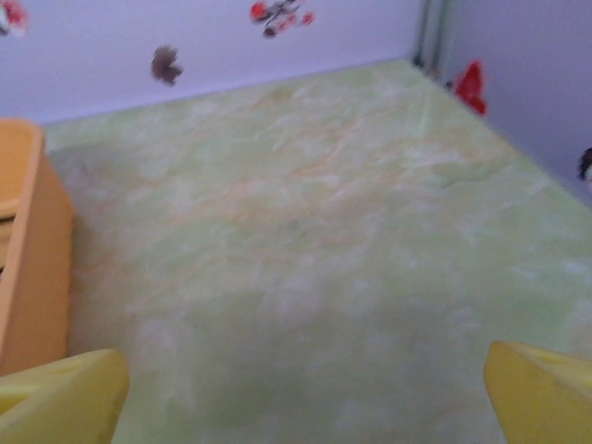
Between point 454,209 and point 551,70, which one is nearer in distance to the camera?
point 454,209

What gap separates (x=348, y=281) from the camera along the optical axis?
206mm

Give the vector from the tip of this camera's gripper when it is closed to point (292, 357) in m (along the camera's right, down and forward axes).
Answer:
(-0.005, 0.030, 0.084)

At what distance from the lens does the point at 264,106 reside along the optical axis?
35.7 centimetres

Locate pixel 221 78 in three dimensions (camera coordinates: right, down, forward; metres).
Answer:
(-0.090, -0.169, 0.419)

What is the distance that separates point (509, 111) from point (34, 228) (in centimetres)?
41.2

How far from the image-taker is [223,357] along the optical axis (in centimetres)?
17.9

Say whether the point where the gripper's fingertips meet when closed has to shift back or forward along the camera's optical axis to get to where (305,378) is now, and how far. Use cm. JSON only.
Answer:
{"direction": "forward", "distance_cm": 7.6}

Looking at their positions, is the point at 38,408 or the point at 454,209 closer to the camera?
the point at 38,408

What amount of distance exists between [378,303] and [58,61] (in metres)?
0.40

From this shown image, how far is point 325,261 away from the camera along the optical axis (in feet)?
0.71

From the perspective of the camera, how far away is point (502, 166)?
10.55 inches

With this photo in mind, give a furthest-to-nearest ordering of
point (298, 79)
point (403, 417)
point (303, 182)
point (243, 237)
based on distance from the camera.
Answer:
point (298, 79) > point (303, 182) > point (243, 237) > point (403, 417)

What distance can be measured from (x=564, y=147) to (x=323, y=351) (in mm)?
291

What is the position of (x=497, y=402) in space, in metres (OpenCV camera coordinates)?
(0.050, 0.045, 0.089)

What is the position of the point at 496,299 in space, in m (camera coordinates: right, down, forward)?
(0.106, 0.041, 0.191)

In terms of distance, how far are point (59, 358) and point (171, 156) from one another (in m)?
0.18

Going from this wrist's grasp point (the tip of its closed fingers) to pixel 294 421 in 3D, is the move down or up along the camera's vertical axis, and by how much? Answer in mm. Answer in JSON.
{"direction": "down", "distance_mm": 51}

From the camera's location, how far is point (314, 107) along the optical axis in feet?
1.14

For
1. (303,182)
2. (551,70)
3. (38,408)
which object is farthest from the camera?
(551,70)

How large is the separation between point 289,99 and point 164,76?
0.15 metres

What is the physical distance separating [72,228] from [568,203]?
1.107ft

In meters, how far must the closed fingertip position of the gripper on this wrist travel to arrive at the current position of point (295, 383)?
0.09

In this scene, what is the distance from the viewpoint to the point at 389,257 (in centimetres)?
21.6

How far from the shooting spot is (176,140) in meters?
0.33

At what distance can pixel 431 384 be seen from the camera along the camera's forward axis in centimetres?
16.3
